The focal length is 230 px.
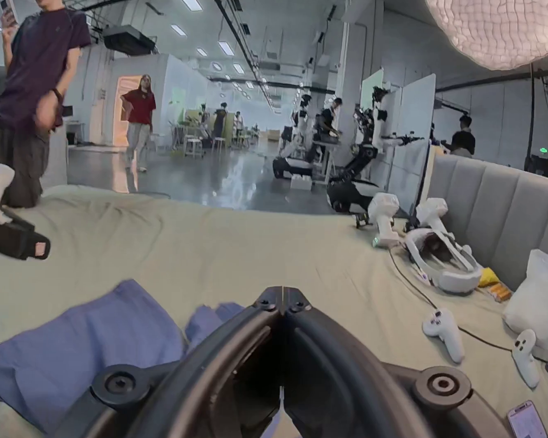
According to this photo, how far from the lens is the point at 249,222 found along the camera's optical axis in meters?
0.86

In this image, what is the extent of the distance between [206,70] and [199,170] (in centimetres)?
476.2

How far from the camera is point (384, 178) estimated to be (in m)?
3.38

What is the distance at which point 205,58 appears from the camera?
243.64 inches

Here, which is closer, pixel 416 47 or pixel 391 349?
pixel 391 349

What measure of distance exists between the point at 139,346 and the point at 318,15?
755.7 centimetres

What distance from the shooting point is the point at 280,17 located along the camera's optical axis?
505.3 cm

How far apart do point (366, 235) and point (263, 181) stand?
3.04m

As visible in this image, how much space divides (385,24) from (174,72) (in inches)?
253.15

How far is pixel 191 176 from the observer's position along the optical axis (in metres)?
3.59

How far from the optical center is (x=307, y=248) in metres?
0.71

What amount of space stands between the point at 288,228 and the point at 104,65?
8.08 metres

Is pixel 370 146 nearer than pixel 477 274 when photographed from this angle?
No

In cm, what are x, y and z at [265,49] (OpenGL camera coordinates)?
(-34.7, 539.9, -612.7)

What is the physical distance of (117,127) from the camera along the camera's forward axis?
5.86m

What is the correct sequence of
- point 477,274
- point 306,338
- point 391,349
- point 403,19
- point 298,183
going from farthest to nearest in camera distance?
point 403,19, point 298,183, point 477,274, point 391,349, point 306,338

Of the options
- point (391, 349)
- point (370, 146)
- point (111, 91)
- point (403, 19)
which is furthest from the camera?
point (111, 91)

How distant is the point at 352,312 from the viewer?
0.45 m

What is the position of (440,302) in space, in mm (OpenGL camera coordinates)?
(405, -222, -465)

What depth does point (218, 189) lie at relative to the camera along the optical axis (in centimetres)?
301.7

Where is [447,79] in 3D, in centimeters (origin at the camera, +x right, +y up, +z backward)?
(571.8, 438.4, -524.4)

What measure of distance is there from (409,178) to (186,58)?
24.635 ft

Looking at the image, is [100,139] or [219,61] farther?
[219,61]
